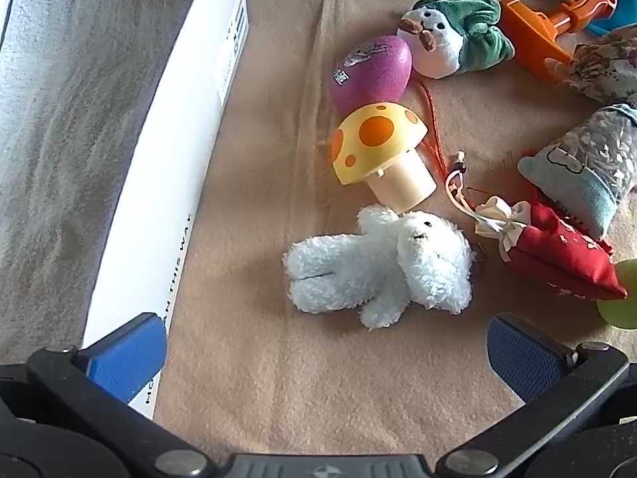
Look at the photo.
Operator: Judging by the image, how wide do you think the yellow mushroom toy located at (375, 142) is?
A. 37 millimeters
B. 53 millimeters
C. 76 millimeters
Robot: B.
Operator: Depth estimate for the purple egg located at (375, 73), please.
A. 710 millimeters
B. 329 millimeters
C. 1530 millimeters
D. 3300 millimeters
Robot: B.
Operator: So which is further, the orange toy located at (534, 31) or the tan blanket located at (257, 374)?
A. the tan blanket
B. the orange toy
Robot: B.
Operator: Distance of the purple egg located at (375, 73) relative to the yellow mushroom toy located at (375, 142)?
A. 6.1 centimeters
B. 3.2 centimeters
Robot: A.
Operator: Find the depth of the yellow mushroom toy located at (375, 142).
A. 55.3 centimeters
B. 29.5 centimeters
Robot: B.
